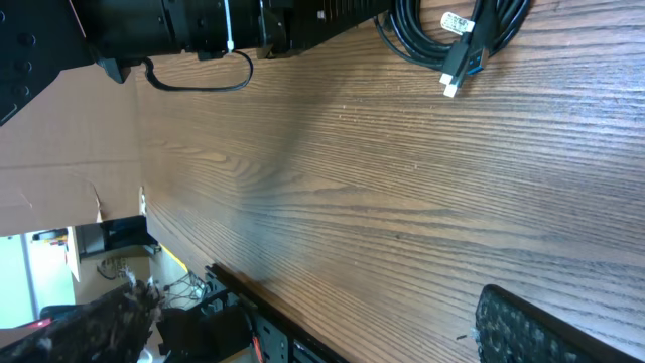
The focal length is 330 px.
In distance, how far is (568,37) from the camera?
0.644ft

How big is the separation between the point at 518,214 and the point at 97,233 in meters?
4.041

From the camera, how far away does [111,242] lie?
3428 millimetres

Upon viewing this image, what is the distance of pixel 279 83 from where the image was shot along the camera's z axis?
1.318ft

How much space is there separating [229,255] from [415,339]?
1.148 ft

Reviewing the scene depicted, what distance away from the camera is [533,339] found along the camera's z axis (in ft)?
0.234

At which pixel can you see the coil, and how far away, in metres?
[455,29], 0.224 metres

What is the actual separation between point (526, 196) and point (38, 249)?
4.910 metres

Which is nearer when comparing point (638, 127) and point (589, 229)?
point (638, 127)

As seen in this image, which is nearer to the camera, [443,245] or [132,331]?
[132,331]

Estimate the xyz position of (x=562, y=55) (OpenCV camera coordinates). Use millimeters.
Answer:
(150, -77, 199)

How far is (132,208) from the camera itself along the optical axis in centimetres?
87.3

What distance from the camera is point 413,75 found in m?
0.272

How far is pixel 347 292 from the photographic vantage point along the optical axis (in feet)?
1.178

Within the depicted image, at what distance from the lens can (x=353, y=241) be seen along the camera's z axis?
0.344m

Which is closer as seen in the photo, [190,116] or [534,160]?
[534,160]

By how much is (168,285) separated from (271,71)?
12.789 ft

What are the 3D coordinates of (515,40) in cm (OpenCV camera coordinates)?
(13.1, -9.3, 21.6)
